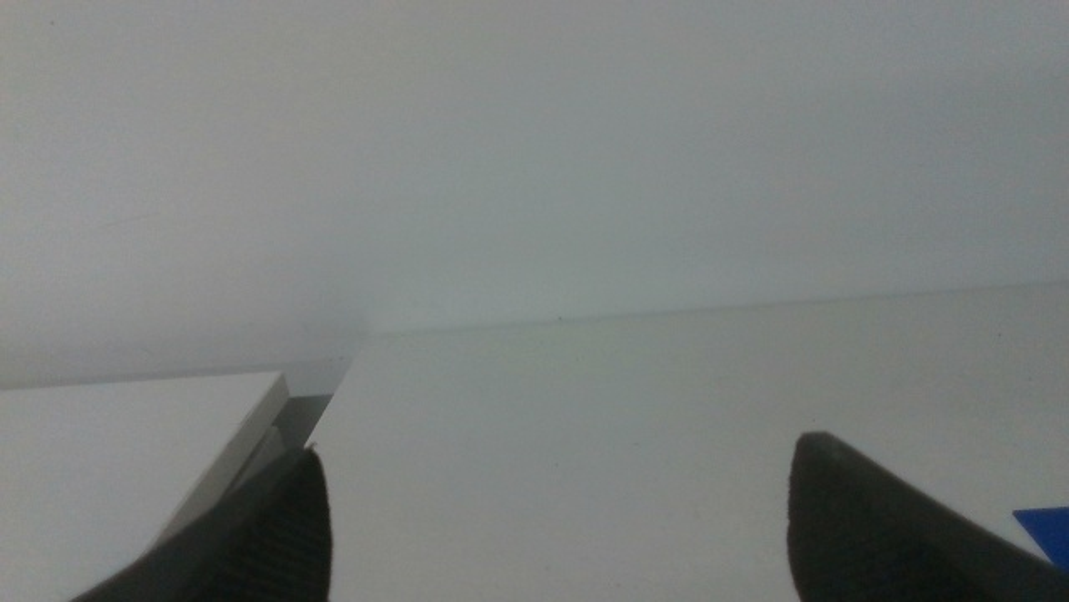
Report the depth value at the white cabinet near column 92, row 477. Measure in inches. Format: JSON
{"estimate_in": 19.8}

